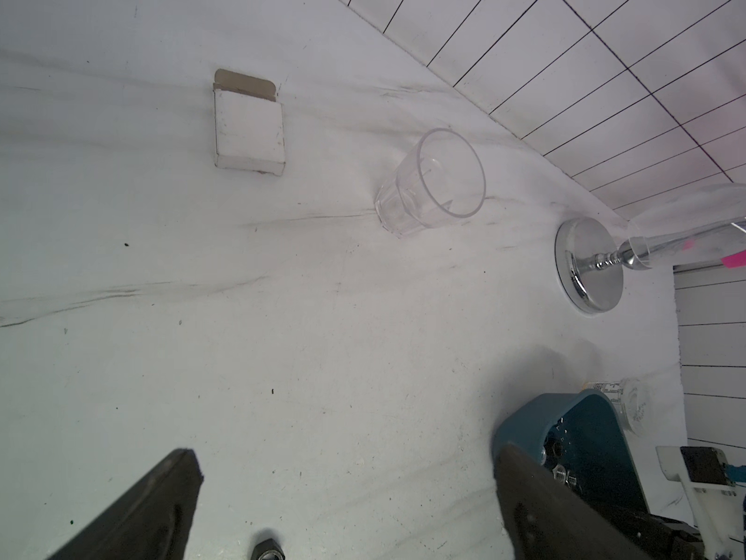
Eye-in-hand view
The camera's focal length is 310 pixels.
Relative to the gripper's fingertips, the small white block seen at <248, 117> is positioned 0.078 m to the left, 0.083 m up and 0.258 m forward.
